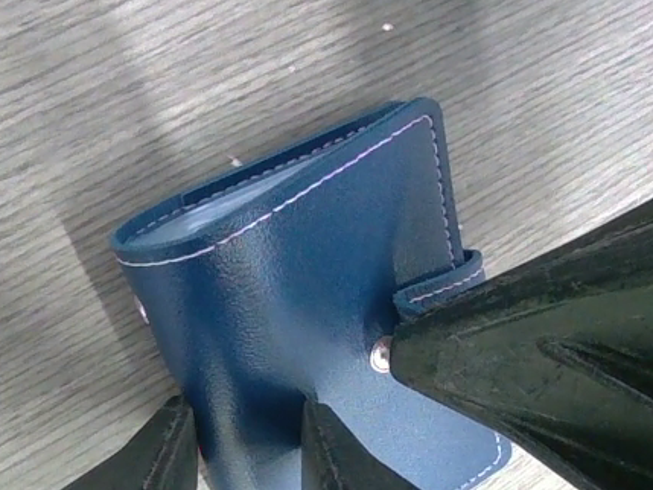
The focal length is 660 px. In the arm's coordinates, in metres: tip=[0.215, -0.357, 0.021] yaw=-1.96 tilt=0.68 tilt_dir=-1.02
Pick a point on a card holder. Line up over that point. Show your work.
Card holder: pixel (299, 254)
Spot straight below the gripper: (243, 414)
Gap right in the picture ~ 0.008 m
Gap up in the picture ~ 0.038 m
Picture right, in the arm's axes = (cos(yaw), sin(yaw)) = (cos(-1.96), sin(-1.96)) = (-0.379, -0.925)
Picture up, in the arm's axes = (-sin(yaw), cos(yaw)) = (0.925, -0.379)
Move = gap right * picture right + gap up * picture up = 0.008 * (-0.379, -0.925) + 0.038 * (0.925, -0.379) = (0.032, -0.022) m
New position = tip + move = (0.215, -0.357) + (0.032, -0.022) = (0.247, -0.379) m
Length of the move = sqrt(0.032**2 + (-0.022)**2) = 0.039 m
Lined up before moving (within 0.02 m)? 0.039 >= 0.02, so no
